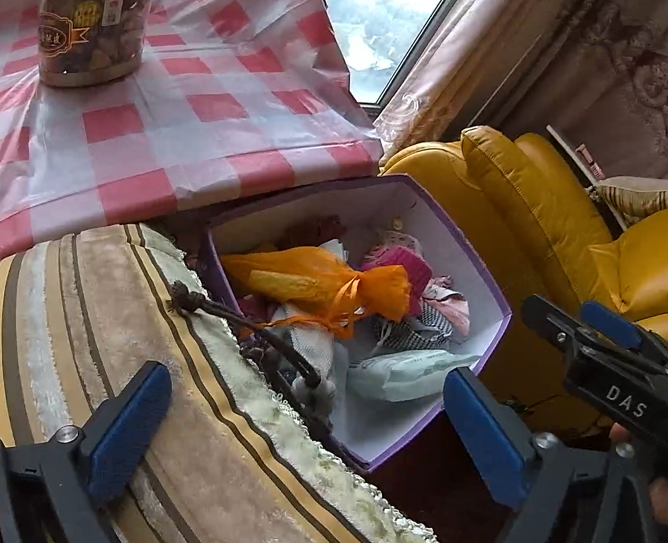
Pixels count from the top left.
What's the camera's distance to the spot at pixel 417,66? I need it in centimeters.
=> ~105.2 cm
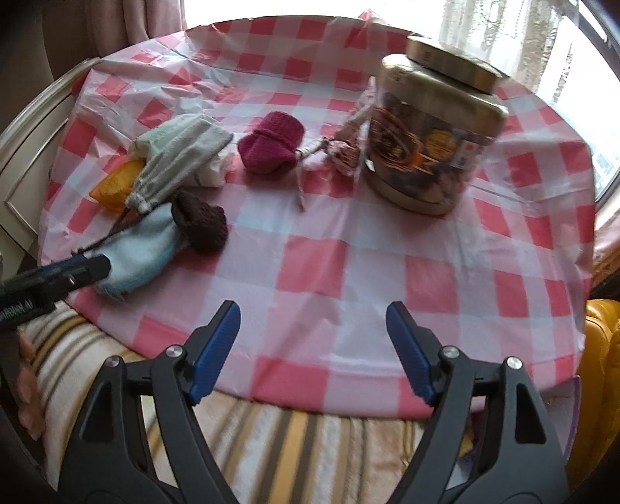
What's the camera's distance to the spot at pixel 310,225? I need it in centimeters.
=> ~22.7 cm
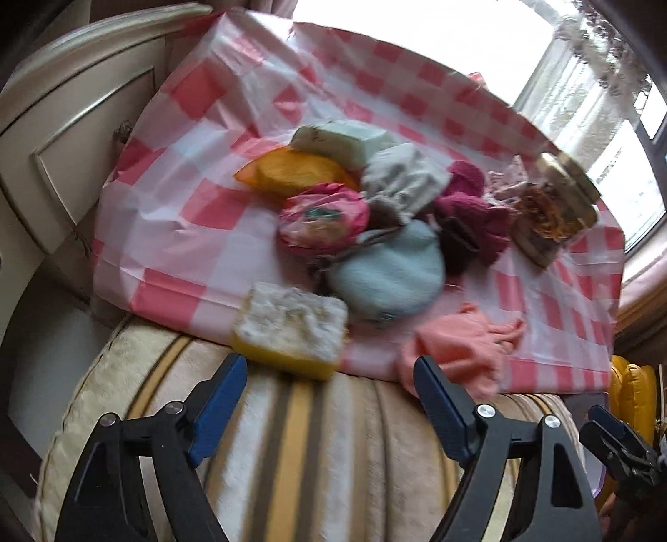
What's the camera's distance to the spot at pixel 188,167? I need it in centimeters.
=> ~20.1 cm
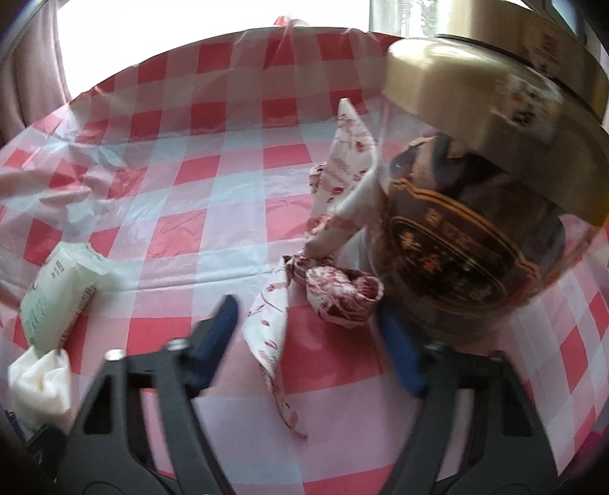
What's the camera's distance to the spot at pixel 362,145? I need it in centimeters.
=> ~11.6 cm
